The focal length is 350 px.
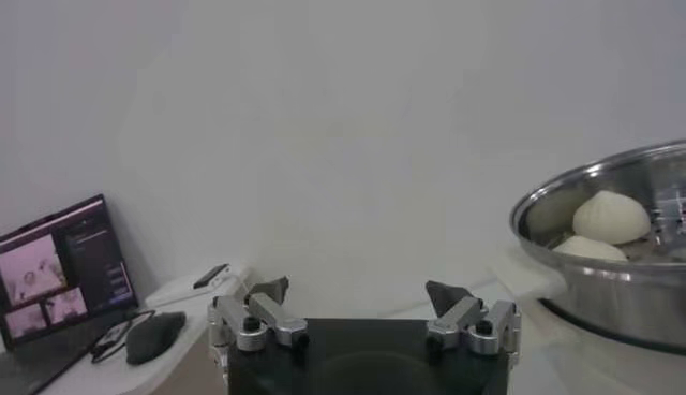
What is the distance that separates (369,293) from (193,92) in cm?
53.1

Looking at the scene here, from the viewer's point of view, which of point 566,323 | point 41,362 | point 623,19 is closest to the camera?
point 566,323

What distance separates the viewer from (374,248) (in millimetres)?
704

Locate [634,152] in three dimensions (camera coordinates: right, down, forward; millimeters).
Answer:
(360, -57, 434)

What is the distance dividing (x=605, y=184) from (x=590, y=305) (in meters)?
0.220

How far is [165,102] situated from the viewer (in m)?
0.698

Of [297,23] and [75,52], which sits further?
[75,52]

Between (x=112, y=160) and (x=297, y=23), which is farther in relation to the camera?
(x=112, y=160)

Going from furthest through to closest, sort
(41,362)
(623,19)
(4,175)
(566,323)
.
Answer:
(4,175)
(41,362)
(623,19)
(566,323)

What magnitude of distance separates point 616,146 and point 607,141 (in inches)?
0.74

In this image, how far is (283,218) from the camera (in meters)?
0.715

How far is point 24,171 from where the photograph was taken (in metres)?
0.764

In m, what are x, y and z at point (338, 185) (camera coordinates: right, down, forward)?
(-0.013, -0.027, 0.689)

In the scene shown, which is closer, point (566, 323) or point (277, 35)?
point (566, 323)

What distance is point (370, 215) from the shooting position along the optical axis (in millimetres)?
693

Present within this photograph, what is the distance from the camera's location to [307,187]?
0.697 m

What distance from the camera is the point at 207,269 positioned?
741 mm

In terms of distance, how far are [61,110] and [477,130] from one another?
838 millimetres

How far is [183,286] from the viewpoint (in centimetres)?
70.2

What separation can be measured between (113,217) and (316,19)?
0.593 meters

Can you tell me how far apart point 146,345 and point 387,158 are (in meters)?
0.484

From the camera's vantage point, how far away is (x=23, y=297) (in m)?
0.780

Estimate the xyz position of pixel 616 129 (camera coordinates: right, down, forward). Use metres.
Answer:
(0.473, -0.120, 0.606)
